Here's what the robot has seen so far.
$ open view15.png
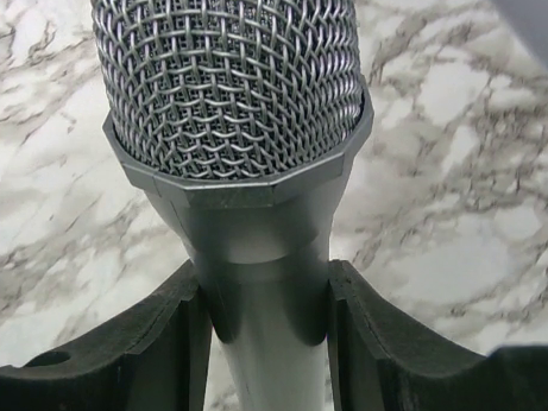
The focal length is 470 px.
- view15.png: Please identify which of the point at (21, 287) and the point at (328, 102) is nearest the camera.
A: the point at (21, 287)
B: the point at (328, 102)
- B
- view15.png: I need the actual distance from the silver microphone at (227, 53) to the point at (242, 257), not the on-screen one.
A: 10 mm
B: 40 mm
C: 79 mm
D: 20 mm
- B
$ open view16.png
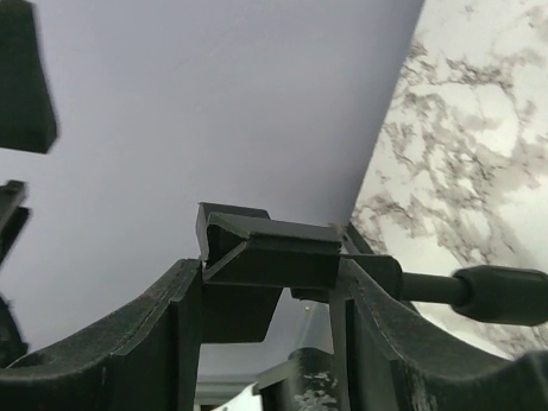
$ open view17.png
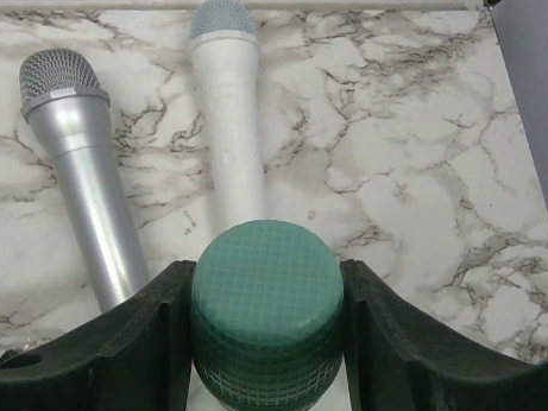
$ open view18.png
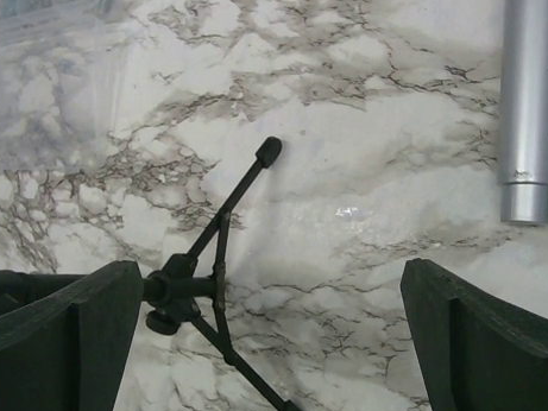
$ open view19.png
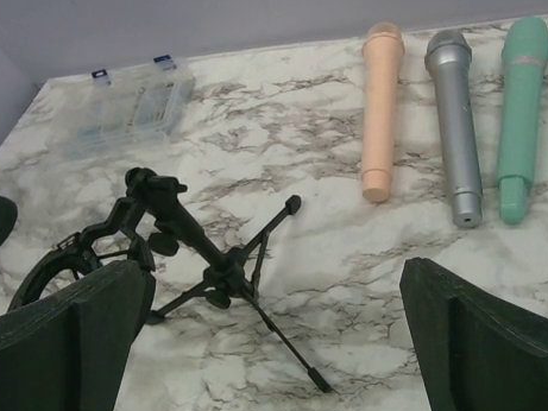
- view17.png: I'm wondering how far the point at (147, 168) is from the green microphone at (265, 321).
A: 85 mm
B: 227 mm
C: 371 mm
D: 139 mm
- B
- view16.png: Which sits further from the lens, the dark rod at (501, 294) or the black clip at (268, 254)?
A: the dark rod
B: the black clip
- A
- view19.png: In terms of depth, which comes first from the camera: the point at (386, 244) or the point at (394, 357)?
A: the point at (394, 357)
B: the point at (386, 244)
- A
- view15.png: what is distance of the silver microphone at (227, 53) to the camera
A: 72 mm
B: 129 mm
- A
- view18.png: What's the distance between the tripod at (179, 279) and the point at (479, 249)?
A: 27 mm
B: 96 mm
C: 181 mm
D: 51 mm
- C
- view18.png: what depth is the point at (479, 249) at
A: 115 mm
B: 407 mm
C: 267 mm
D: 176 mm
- C
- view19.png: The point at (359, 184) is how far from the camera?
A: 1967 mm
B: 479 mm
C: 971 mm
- B
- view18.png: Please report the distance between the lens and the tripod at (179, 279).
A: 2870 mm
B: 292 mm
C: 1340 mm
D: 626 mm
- B
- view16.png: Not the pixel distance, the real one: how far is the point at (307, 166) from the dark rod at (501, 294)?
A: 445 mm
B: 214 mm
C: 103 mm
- A
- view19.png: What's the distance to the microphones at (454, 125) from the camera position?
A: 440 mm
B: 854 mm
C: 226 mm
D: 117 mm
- A
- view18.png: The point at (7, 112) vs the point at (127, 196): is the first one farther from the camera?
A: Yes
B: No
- A
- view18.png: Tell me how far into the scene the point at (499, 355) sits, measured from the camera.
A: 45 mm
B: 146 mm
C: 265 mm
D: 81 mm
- D
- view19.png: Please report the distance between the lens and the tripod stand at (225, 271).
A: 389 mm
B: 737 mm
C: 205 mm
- A
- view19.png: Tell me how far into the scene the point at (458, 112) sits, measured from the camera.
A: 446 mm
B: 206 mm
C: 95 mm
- A
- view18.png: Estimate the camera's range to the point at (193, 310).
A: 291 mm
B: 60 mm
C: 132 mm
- A
